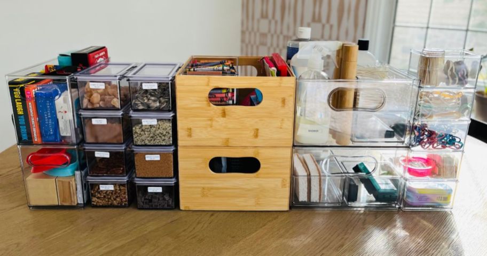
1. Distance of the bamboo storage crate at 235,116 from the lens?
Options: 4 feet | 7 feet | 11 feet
4 feet
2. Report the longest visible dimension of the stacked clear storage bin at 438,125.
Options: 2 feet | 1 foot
1 foot
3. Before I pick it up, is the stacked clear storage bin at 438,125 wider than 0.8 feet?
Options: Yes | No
No
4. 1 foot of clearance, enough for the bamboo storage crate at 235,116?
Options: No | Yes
Yes
